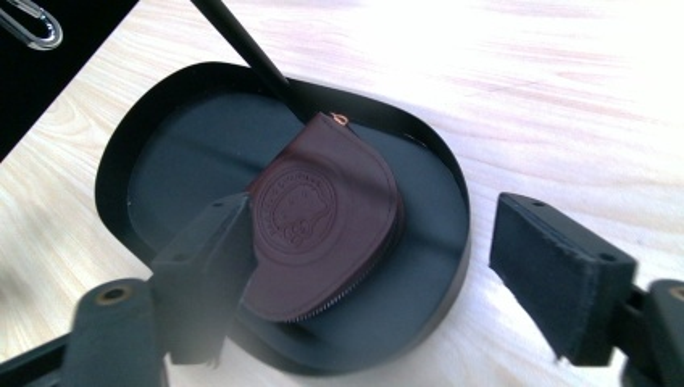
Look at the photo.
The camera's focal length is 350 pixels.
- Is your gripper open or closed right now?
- Your gripper is open.
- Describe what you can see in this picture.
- A dark brown zipped pouch with an embossed round emblem rests in a black pan-like tray on a pale wood-grain surface, with the gripper's two dark fingers on either side.
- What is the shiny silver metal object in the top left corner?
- A metal clip, like a carabiner
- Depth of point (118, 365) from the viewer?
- approximately 4.8 cm
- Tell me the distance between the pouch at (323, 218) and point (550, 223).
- approximately 11.5 cm
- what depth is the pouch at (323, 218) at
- approximately 18.1 cm
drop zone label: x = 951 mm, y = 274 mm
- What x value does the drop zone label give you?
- The drop zone label gives an x value of 951 mm.
